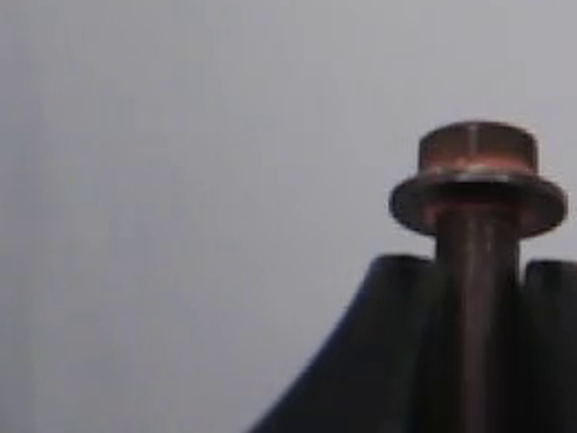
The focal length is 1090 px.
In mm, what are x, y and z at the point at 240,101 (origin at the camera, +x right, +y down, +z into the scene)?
(-46, -110, 1062)

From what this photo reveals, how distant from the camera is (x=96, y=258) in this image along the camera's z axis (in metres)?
1.222

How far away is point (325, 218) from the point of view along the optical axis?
99.5cm

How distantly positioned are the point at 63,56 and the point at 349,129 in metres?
0.427

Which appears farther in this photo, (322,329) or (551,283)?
(322,329)

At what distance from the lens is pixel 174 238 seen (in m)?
1.136

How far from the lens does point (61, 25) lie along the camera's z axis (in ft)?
4.125

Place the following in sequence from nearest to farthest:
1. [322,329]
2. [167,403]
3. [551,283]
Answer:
[551,283], [322,329], [167,403]

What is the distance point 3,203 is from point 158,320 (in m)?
0.297

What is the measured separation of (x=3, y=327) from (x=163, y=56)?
1.301ft

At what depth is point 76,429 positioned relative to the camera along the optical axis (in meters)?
1.251

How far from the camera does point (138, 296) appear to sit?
1.177 metres

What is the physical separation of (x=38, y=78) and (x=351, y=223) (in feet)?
1.602

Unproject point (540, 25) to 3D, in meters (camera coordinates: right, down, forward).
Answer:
(0.194, -0.146, 0.828)

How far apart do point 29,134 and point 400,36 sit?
539 millimetres

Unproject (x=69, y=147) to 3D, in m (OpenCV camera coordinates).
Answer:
(-0.235, -0.078, 1.252)

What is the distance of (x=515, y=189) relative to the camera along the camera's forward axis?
119 millimetres

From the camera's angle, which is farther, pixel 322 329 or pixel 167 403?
pixel 167 403

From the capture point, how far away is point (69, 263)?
1.256m

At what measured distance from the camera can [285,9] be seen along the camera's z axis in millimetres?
1017

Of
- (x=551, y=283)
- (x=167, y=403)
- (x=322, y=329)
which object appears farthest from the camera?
(x=167, y=403)

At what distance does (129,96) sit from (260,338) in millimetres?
301
